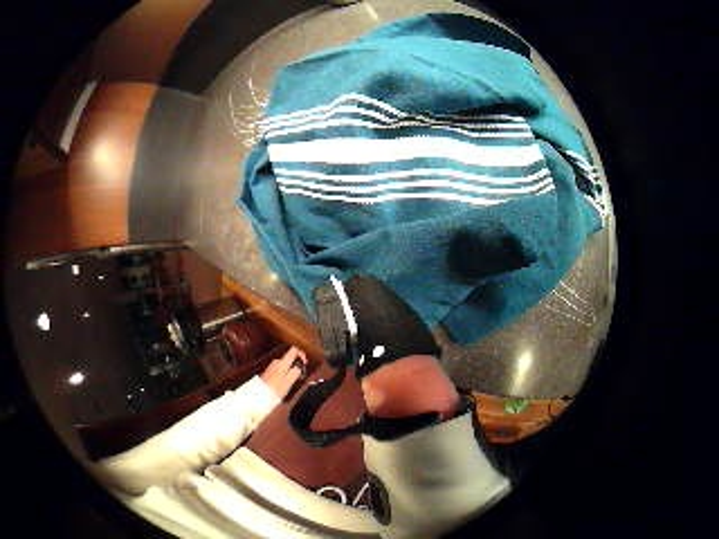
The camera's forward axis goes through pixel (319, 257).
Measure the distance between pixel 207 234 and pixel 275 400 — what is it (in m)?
0.38

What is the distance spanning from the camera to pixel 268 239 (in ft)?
0.56

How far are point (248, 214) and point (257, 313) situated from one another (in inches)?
76.74

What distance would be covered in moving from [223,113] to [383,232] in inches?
17.75

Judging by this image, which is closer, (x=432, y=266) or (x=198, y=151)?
(x=432, y=266)

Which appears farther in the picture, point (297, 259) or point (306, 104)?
point (297, 259)

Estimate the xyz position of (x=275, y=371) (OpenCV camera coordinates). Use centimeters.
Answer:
(-7.8, 20.2, 26.9)

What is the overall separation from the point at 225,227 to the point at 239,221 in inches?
2.17

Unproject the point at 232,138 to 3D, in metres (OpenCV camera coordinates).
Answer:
(-0.164, -0.229, 0.267)

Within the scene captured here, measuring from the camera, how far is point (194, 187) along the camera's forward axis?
0.41m

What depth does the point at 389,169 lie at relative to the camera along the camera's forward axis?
93 millimetres

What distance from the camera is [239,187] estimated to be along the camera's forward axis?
26.3 centimetres

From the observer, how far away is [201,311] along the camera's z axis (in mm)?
1738

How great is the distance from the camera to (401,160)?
9.0cm

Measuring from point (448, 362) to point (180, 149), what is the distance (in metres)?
0.88

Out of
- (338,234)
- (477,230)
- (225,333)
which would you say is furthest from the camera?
(225,333)

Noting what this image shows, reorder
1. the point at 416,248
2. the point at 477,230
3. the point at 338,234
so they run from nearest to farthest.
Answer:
the point at 477,230
the point at 416,248
the point at 338,234

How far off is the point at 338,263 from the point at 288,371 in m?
0.26

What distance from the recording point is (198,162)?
38.2cm

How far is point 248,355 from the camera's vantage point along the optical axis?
5.233 ft

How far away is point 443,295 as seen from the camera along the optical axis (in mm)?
97

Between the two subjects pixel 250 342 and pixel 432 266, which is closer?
pixel 432 266

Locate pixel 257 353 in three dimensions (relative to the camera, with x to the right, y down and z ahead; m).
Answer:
(-0.672, 1.045, 1.681)
